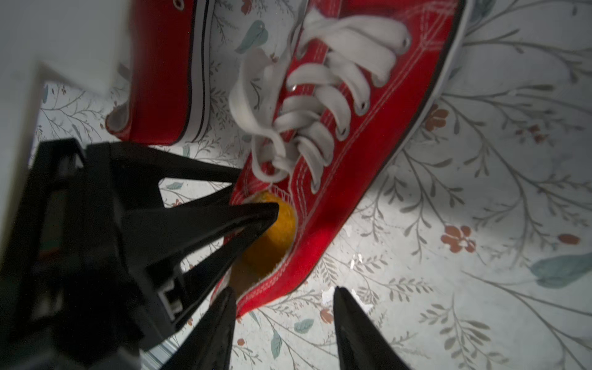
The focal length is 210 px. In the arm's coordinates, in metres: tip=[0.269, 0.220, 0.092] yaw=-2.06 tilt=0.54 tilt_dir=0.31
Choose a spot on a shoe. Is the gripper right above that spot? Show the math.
Shoe: at (356, 79)
Going straight down, the gripper lands at: (316, 256)
Offset right in the picture ≈ 0.023 m
Offset up in the picture ≈ 0.096 m
Picture right, in the arm's axes = (cos(yaw), sin(yaw)) = (cos(-2.06), sin(-2.06)) = (-0.470, -0.883)
Picture up, in the arm's axes = (-sin(yaw), cos(yaw)) = (0.883, -0.470)
Move = offset right · picture right + offset up · picture up = 0.023 · (-0.470, -0.883) + 0.096 · (0.883, -0.470) = (0.074, -0.065) m
New position = tip + move = (0.269, 0.220) + (0.074, -0.065) = (0.343, 0.155) m
Distance to move = √(0.074² + (-0.065)²) = 0.098 m
Lined up (within 0.02 m)? 0.098 ≥ 0.02, so no
